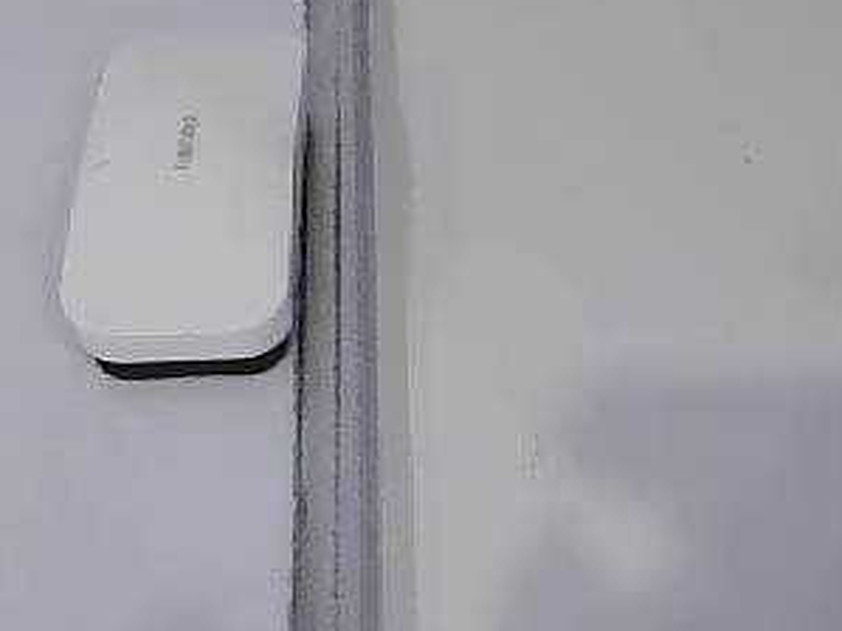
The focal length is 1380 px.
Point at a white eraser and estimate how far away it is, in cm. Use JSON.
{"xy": [184, 221], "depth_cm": 38.1}
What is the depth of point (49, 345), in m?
0.39
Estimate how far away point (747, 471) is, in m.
0.37
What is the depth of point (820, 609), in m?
0.35
